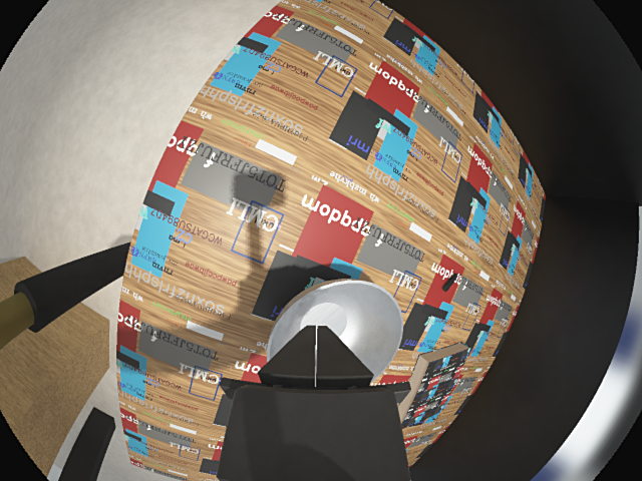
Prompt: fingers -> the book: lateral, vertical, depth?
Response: 0.228 m to the right; 0.303 m down; 0.086 m forward

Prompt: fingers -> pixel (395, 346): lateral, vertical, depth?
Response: 0.099 m to the right; 0.124 m down; 0.072 m forward

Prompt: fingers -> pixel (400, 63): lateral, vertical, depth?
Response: 0.134 m to the right; 0.247 m up; 0.288 m forward

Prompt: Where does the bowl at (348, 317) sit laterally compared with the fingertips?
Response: 0.040 m to the right

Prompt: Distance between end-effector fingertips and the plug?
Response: 0.312 m

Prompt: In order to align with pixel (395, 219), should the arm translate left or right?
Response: right

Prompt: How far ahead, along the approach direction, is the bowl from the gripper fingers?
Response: 0.121 m

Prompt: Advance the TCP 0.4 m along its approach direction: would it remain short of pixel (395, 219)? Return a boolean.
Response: false

